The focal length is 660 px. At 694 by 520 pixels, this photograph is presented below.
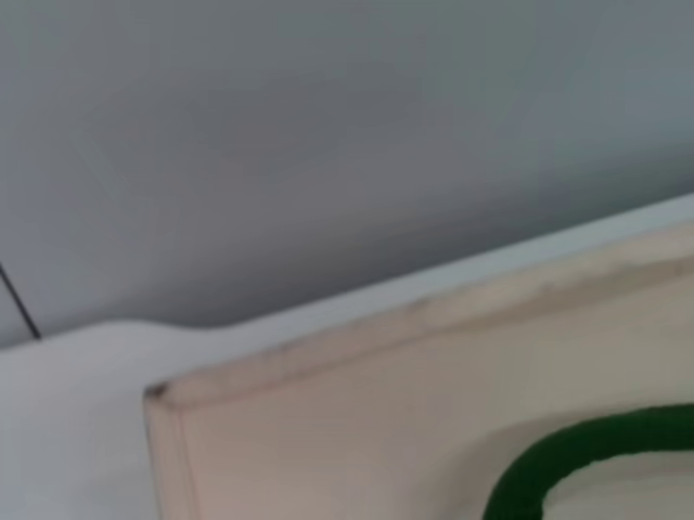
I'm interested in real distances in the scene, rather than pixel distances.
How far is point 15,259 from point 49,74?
89 millimetres

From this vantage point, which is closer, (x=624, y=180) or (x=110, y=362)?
(x=110, y=362)

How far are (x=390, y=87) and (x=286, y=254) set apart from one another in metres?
0.098

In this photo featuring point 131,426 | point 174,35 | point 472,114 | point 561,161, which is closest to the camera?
point 174,35

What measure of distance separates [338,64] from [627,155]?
0.630 feet

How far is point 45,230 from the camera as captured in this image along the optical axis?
0.281 m

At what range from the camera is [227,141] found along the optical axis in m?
0.281

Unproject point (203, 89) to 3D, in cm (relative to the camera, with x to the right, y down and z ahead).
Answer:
(-5.4, -6.9, 26.2)

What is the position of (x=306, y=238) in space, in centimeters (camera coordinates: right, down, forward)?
(-1.7, -1.2, 33.3)

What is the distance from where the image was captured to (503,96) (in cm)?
31.7

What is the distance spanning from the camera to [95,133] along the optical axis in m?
0.259

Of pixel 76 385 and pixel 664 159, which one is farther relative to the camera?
pixel 664 159

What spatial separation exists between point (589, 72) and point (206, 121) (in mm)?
190

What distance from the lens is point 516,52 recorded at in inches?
11.97

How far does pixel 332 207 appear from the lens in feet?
1.066

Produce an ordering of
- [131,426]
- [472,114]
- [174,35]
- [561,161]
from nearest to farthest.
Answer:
[174,35], [131,426], [472,114], [561,161]

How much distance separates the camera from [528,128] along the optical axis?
0.336m

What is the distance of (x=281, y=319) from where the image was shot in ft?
1.032

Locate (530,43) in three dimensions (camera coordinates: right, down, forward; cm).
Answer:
(8.7, -10.0, 30.4)

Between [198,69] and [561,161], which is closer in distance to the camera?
[198,69]

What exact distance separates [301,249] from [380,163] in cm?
6.0

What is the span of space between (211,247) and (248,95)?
0.080 meters

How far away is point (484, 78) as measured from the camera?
1.002ft
